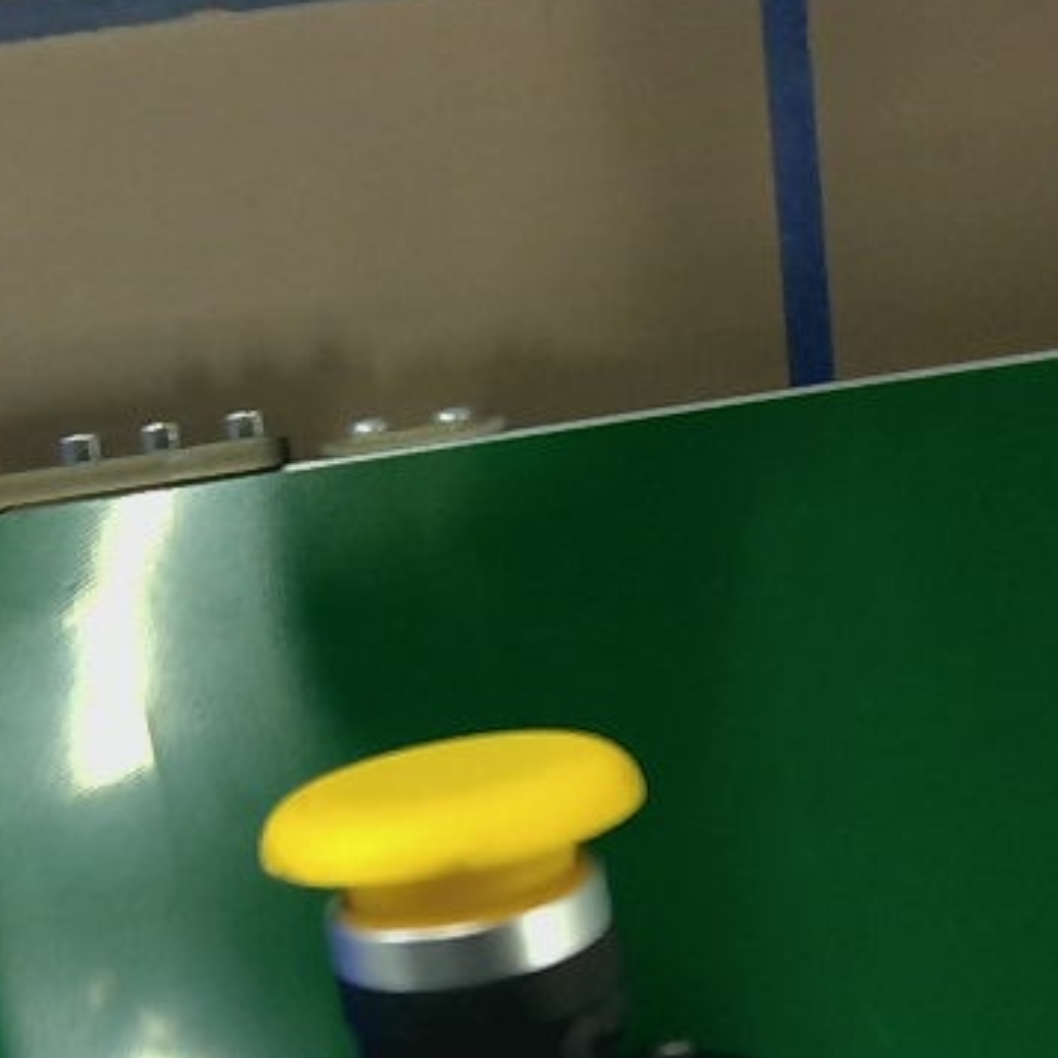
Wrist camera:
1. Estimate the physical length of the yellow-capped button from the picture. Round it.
Around 5 cm long.
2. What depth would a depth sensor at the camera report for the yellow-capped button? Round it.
Roughly 15 cm.
